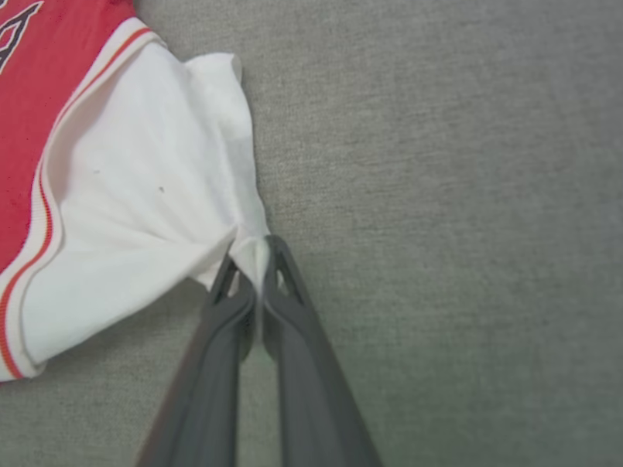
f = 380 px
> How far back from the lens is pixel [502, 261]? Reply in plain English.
About 12.3 centimeters from the camera.
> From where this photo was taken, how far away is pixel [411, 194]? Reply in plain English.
It's 13.2 centimeters away.
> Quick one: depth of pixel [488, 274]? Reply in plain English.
Pixel [488, 274] sits about 12.3 centimeters away.
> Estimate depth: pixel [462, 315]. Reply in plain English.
Maybe 12.0 centimeters.
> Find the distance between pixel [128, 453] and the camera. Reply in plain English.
The camera is 11.4 centimeters from pixel [128, 453].
